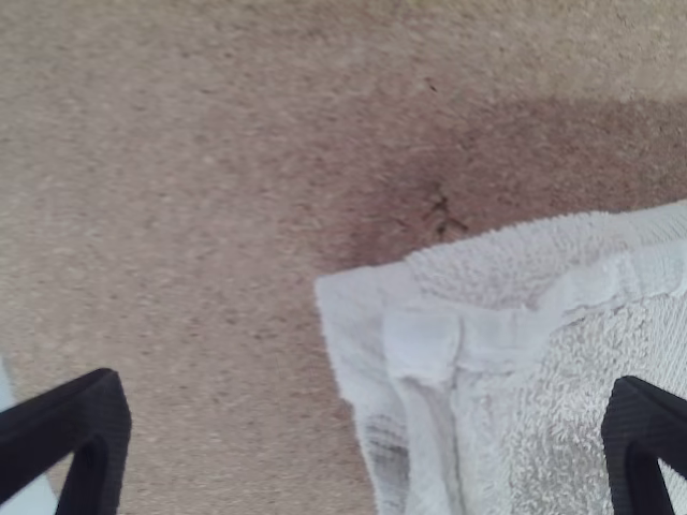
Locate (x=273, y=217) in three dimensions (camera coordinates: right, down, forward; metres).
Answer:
(-0.020, -0.011, 0.123)

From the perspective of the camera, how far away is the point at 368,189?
4.80 inches

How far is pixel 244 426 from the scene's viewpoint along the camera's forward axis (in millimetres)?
137

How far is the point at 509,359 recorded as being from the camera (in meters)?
0.130

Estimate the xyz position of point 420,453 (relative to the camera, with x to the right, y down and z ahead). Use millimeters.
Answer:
(12, 44, 135)

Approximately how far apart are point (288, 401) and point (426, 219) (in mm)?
53

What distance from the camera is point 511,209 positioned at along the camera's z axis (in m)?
0.125

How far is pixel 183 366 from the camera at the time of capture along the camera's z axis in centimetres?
13.2

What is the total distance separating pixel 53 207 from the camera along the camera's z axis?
12.0 centimetres

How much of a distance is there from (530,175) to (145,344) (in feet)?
0.315

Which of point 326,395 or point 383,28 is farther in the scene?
point 326,395

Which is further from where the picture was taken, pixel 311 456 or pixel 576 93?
pixel 311 456

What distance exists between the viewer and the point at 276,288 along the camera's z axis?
0.128 meters

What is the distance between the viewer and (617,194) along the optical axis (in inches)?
4.90

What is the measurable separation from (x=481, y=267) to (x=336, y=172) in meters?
0.037

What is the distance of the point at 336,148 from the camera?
0.119 m

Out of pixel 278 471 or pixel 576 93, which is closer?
pixel 576 93

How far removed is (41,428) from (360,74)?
0.089 meters

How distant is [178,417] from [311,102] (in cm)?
8.2

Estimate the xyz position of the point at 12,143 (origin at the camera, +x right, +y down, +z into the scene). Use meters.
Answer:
(-0.087, -0.030, 0.115)

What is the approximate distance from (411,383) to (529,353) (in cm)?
2.8
